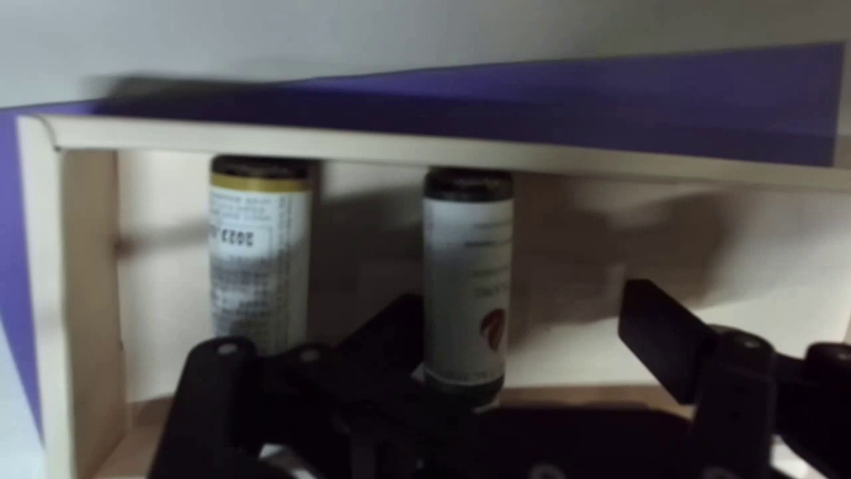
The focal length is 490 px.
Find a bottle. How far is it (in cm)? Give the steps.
Pixel: (466, 280)
Edge pixels: (424, 285), (510, 288)
Size in the image = sqrt((510 - 424)^2 + (288 - 285)^2) = 86 px
True size ≈ 2.4 cm
Distance = focal length * true size / size in the image = 490 * 2.4 / 86 = 13.7 cm
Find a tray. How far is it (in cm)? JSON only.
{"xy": [365, 148], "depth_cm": 11.5}
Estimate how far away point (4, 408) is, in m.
0.144
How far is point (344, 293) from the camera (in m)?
0.154
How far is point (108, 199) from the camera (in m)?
0.129
